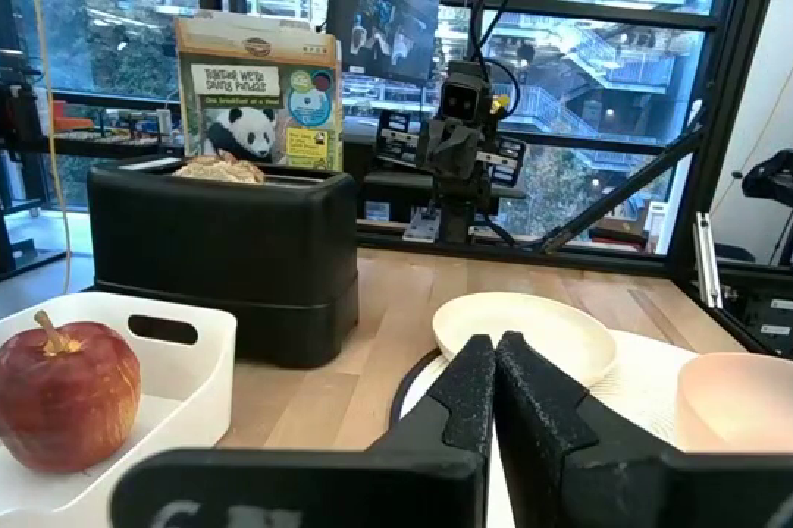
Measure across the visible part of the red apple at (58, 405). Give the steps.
Real span ≈ 8.8 cm
Opposite edges: (45, 471), (75, 323)
Apparent span = √((75 − 45)² + (471 − 323)²) = 151 px
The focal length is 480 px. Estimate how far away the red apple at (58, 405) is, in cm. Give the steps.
Depth = focal length × real span / apparent span = 480 × 8.8 / 151 = 28.0 cm
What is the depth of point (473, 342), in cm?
10.0
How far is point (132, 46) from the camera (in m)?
2.780
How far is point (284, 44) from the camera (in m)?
0.501
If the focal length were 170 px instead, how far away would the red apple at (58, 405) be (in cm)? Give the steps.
Depth = focal length × real span / apparent span = 170 × 8.8 / 151 = 9.9 cm
